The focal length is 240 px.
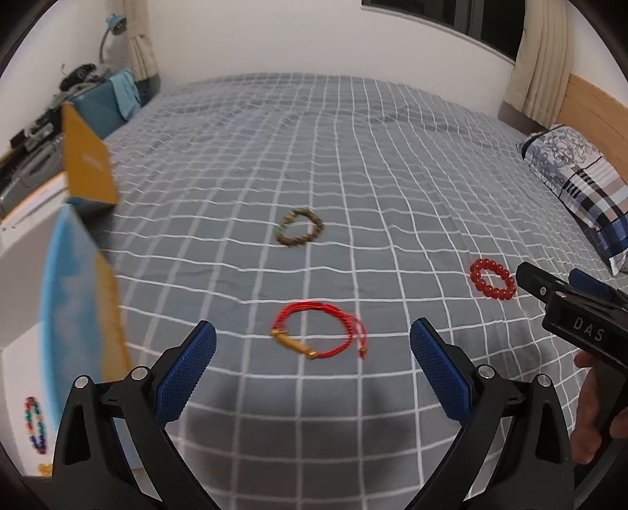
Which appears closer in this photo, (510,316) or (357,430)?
(357,430)

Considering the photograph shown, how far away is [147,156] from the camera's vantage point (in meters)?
0.46

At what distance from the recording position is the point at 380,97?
2.324 feet

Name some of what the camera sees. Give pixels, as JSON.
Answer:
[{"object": "brown bead bracelet", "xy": [300, 226]}, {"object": "white jewelry box", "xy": [75, 282]}, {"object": "red cord bracelet", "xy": [319, 333]}, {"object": "red bead bracelet", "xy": [493, 278]}, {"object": "multicolour bead bracelet", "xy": [36, 426]}]

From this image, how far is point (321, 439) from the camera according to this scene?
0.493ft

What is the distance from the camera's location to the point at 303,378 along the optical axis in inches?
7.24

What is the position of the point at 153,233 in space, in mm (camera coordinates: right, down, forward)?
(-216, -34, 276)

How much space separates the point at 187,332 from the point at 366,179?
1.173 ft

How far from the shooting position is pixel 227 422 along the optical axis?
0.504 ft

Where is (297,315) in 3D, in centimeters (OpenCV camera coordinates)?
(-1.4, 5.3, 21.9)

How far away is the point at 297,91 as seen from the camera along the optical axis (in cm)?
73.1

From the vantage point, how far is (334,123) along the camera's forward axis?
1.955 ft

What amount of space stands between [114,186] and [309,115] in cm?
55.4

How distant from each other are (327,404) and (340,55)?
1.15m

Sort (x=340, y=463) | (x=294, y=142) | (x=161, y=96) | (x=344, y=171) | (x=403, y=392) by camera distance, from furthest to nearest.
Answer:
(x=161, y=96)
(x=294, y=142)
(x=344, y=171)
(x=403, y=392)
(x=340, y=463)

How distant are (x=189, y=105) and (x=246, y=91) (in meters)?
0.22

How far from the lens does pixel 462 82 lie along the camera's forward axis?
0.74m

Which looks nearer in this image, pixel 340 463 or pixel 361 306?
pixel 340 463
